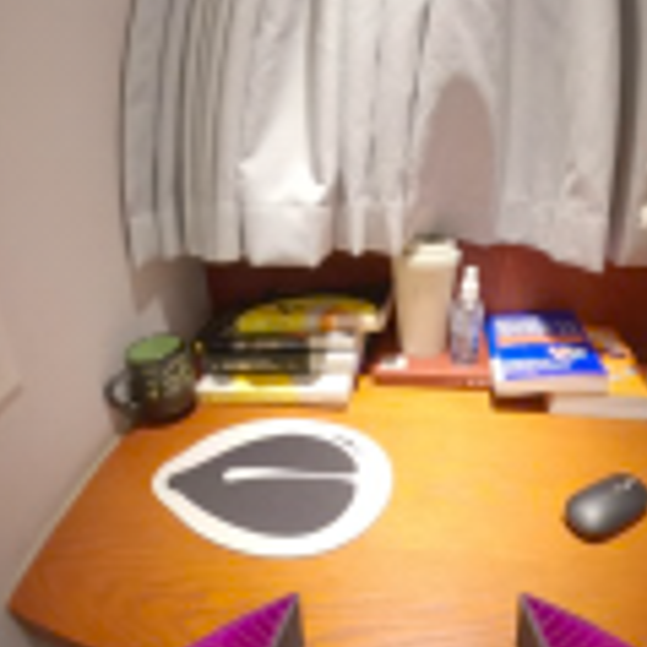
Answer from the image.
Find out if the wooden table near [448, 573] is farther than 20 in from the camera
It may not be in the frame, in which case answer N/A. no
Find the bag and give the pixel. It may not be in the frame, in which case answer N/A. N/A
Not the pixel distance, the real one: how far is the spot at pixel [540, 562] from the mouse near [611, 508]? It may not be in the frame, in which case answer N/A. 3.6 in
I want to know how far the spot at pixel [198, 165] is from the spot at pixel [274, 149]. 4.1 in
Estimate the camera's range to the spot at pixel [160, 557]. 15.7 in
